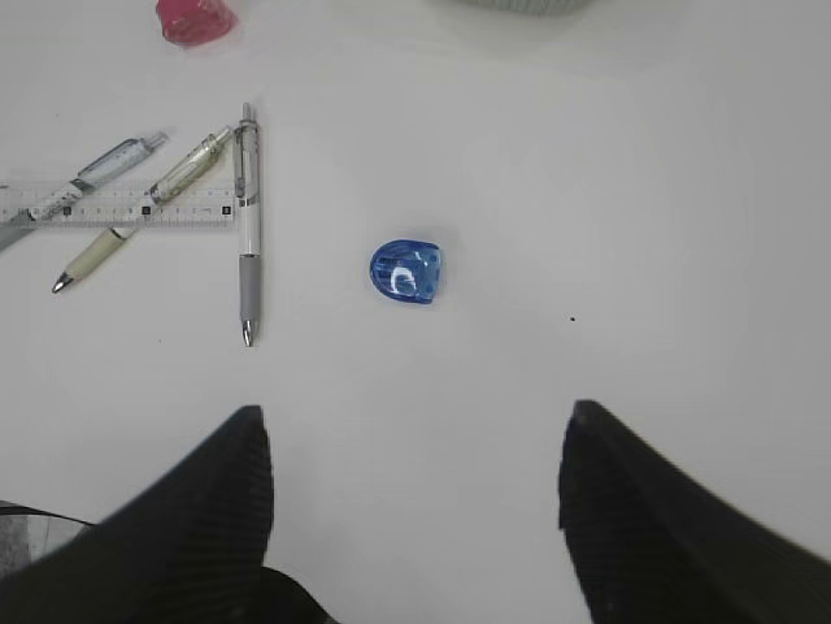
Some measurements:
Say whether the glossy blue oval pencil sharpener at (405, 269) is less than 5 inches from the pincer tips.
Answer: no
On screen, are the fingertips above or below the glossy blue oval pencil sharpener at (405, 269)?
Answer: below
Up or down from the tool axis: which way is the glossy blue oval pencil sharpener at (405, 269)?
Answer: down
